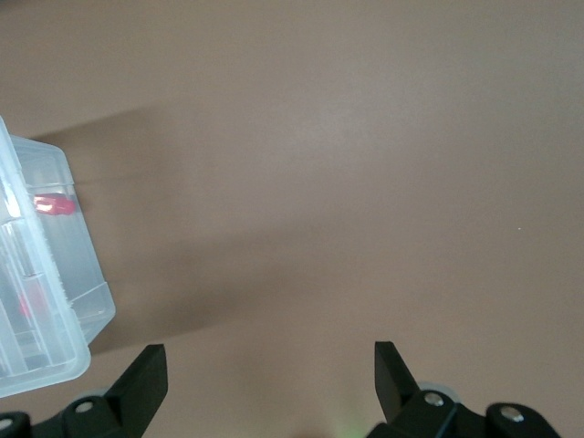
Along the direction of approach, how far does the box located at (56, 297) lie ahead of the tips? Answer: Approximately 9.6 inches.
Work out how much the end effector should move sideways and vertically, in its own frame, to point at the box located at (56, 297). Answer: 10.5 inches left / 2.3 inches down.
